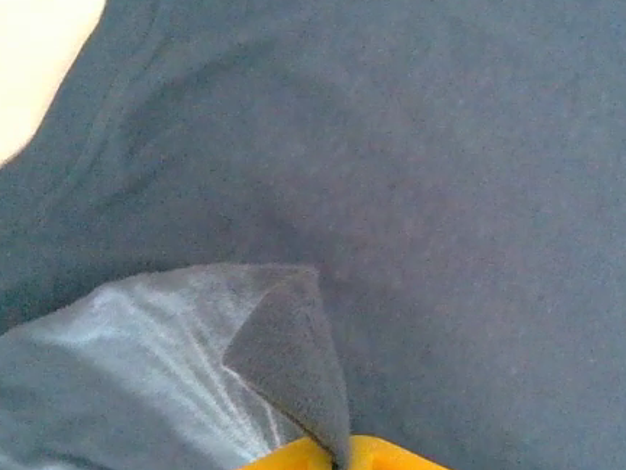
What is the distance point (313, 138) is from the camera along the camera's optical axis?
242mm

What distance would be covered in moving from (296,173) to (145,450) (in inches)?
5.38

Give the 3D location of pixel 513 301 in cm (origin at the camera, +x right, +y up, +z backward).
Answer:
(9.6, -3.1, -26.7)

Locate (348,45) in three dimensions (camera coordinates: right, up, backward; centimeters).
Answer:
(1.5, 7.8, -23.8)

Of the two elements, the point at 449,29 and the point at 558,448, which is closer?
the point at 449,29

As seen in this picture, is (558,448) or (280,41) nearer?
(280,41)

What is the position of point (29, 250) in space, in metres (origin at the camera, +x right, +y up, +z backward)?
(-0.114, -0.006, -0.232)

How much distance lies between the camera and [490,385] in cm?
27.2

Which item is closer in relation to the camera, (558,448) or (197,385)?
(197,385)

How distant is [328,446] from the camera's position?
0.085 m

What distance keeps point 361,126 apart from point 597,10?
0.389 feet

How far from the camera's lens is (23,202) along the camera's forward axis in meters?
0.229

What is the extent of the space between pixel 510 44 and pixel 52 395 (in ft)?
0.803

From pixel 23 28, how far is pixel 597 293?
0.904 feet

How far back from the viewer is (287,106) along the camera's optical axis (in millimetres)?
238

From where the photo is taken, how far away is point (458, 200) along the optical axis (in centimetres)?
25.5

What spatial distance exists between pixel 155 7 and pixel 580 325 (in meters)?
0.239

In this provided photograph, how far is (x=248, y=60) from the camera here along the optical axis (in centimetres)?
23.3

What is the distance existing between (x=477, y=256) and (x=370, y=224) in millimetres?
54

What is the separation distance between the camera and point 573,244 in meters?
0.267

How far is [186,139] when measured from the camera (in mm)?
234
